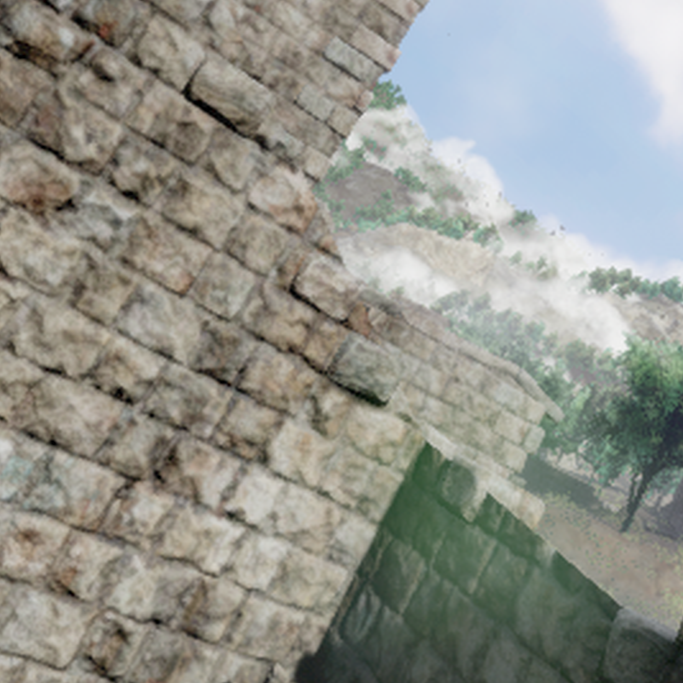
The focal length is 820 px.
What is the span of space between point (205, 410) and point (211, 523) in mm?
968

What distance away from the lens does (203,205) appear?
7.20 m

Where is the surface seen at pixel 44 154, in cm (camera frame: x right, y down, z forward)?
(-221, -149, 666)

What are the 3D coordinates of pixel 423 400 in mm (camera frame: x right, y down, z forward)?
(1483, 913, 14191)

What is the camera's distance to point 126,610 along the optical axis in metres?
7.53

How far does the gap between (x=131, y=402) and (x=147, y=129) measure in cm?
223

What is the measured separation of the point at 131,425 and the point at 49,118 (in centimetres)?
252

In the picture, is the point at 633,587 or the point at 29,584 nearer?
the point at 29,584

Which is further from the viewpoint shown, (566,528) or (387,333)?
(566,528)

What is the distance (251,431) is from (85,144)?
110 inches

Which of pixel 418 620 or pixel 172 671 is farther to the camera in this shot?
pixel 172 671

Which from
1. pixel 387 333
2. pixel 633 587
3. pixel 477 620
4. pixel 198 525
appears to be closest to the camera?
pixel 477 620

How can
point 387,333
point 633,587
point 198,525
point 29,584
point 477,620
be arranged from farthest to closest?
point 633,587 → point 387,333 → point 198,525 → point 29,584 → point 477,620

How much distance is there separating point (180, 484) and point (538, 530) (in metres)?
41.5

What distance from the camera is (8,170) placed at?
659 cm

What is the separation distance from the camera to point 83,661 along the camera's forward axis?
7.46m

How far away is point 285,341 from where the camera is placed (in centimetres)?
768

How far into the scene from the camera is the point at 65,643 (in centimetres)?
738

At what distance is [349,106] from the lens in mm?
12276

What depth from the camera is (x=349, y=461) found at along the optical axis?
26.7 ft

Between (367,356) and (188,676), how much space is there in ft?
9.82

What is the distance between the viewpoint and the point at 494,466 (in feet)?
47.9

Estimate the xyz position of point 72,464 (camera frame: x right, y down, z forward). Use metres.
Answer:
(-1.99, 0.87, 7.16)
